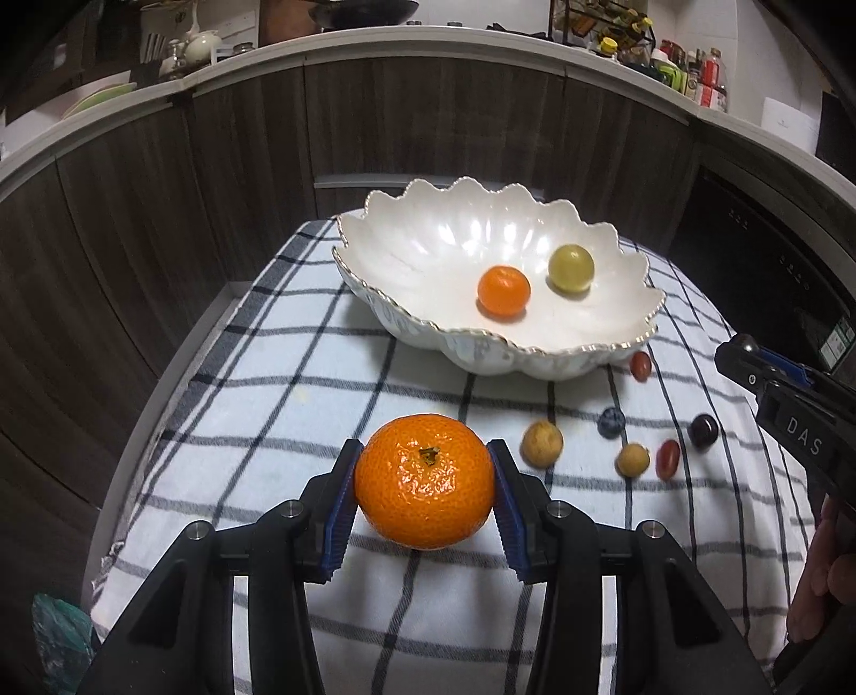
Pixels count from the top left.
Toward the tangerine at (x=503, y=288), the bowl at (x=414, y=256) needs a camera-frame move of 72 mm right, 49 mm down and 70 mm back.
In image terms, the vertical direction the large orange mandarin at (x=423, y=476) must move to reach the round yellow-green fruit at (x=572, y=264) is up.
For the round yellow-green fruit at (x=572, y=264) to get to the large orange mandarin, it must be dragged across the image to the left.
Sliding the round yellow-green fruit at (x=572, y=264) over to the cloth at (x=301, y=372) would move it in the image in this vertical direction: down.
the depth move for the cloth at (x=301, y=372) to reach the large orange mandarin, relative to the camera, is closer
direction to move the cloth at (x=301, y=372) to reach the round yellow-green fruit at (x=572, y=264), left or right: right
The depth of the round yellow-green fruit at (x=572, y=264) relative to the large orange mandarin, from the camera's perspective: farther.
